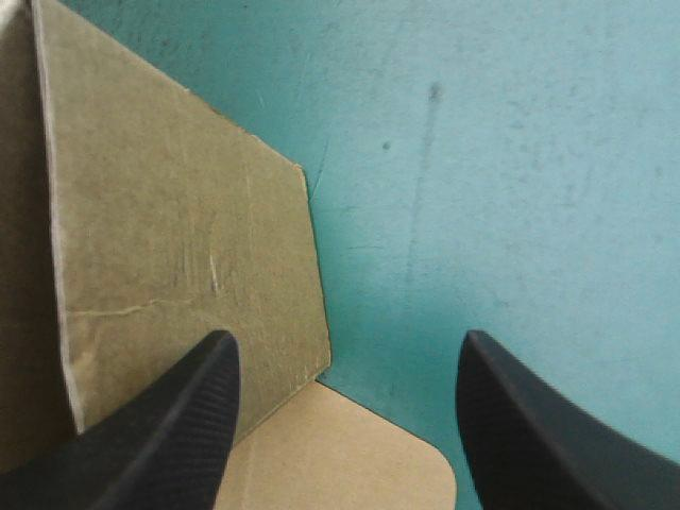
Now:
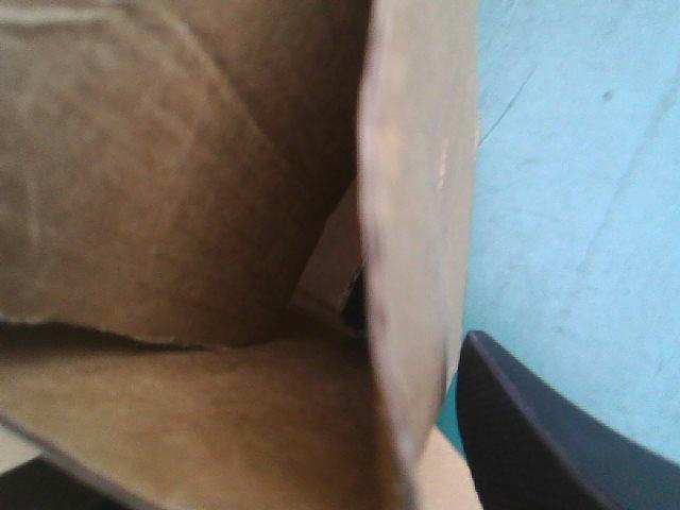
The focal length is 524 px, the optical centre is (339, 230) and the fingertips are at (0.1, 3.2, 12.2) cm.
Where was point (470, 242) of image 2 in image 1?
[322, 284]
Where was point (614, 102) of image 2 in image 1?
[392, 149]
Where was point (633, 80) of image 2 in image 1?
[400, 129]
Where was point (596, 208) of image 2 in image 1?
[404, 230]
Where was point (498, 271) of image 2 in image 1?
[350, 298]
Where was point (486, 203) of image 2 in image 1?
[325, 249]
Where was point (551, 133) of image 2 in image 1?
[356, 184]
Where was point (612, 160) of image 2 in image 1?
[404, 192]
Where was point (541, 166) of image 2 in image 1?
[357, 210]
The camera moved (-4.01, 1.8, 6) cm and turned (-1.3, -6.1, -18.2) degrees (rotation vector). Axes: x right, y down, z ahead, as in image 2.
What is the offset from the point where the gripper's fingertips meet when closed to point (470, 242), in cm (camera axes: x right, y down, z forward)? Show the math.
In image 1: (322, 284)
Lens distortion: small
Without the rotation = (322, 284) rotated by (1.3, 6.1, 18.2) degrees = (363, 273)
Disparity in x = 363 - 470 = -107 px
Pixels from centre = 363 - 339 = 24 px
Depth = (focal length * move right - pixels from centre * move ahead) / disparity = (524 * (-4.01) - 24 * 6) / (-107) = (-2101.24 - 144) / (-107) = -2245.24 / (-107) = 21.0 cm
Right of the camera = (x - centre x) * depth / focal length = (470 - 339) * 21.0 / 524 = 5.2 cm
Down from the camera = (y - centre y) * depth / focal length = (242 - 230) * 21.0 / 524 = 0.5 cm
From the fingertips = (right, down, depth) - fingertips = (5.2, 0.5, 21.0) - (0.1, 3.2, 12.2) = (5.1, -2.7, 8.8) cm
Is that point where the fingertips would close? no
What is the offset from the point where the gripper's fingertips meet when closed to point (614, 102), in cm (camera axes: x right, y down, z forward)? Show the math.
In image 1: (392, 149)
Lens distortion: small
Without the rotation = (392, 149) rotated by (1.3, 6.1, 18.2) degrees = (474, 165)
Disparity in x = 474 - 614 = -140 px
Pixels from centre = 474 - 339 = 135 px
Depth = (focal length * move right - pixels from centre * move ahead) / disparity = (524 * (-4.01) - 135 * 6) / (-140) = (-2101.24 - 810) / (-140) = -2911.24 / (-140) = 20.8 cm
Right of the camera = (x - centre x) * depth / focal length = (614 - 339) * 20.8 / 524 = 10.9 cm
Down from the camera = (y - centre y) * depth / focal length = (102 - 230) * 20.8 / 524 = -5.1 cm
From the fingertips = (right, down, depth) - fingertips = (10.9, -5.1, 20.8) - (0.1, 3.2, 12.2) = (10.8, -8.3, 8.6) cm
Is that point where the fingertips would close? no
